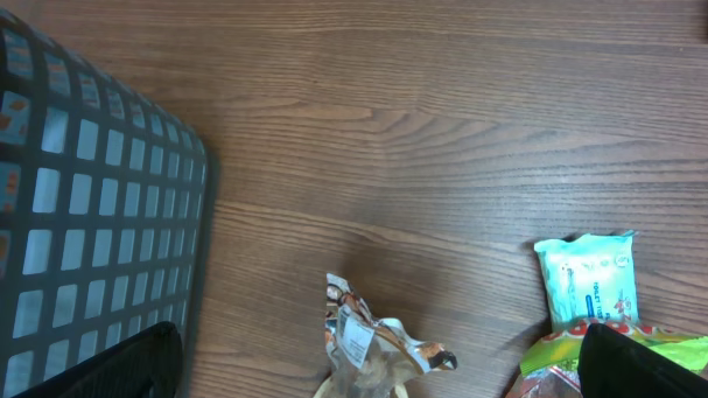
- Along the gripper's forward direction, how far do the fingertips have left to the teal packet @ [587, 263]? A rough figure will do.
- About 20 cm
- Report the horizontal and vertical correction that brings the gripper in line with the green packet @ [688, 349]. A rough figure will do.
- Right 22 cm and down 13 cm
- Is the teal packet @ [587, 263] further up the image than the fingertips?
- Yes
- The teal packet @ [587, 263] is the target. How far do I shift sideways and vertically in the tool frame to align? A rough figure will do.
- Right 18 cm and down 11 cm
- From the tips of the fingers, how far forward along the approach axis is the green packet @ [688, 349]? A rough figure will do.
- About 13 cm
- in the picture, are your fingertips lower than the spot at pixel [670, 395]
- No
